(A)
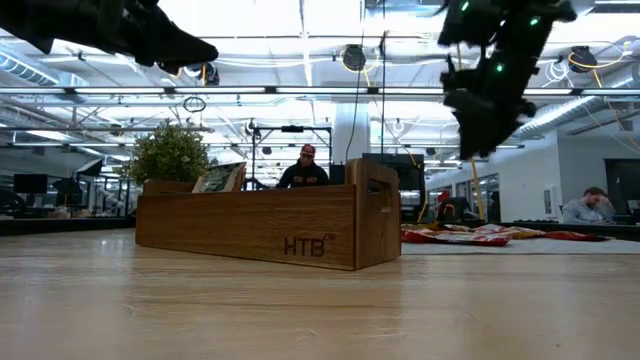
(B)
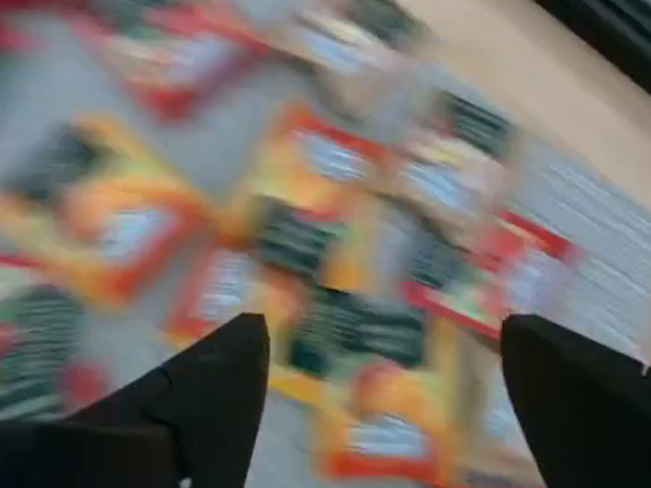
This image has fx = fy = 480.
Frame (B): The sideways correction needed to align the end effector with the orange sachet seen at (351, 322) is 0.5 centimetres to the left.
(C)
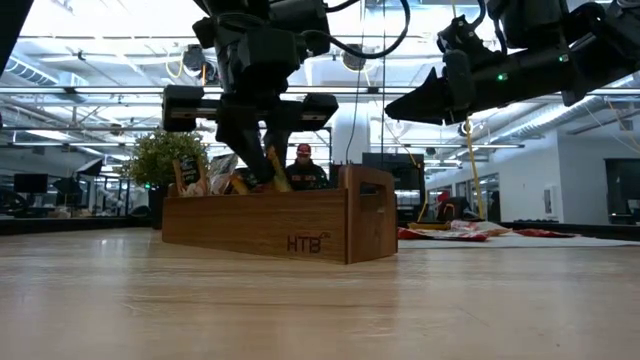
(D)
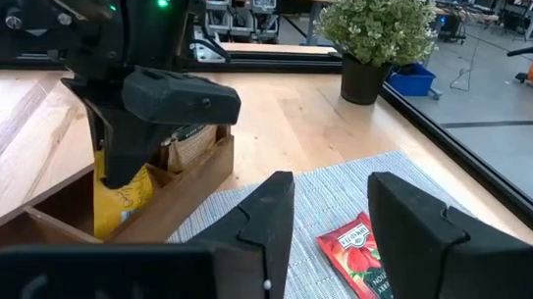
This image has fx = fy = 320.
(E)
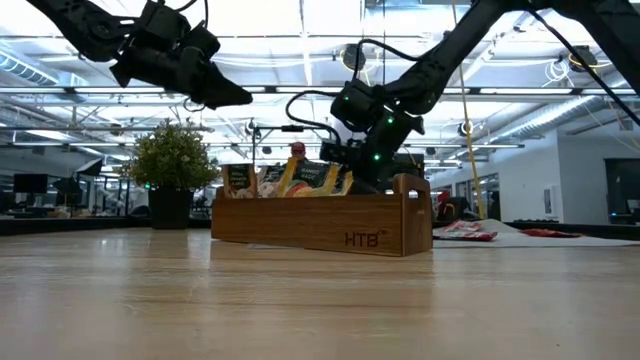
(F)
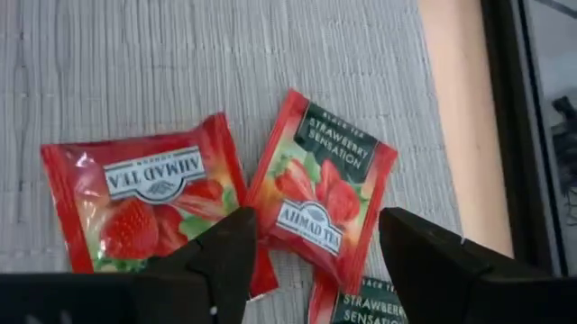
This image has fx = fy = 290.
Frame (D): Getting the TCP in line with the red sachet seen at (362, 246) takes 4.5 centimetres to the right and 14.5 centimetres down.
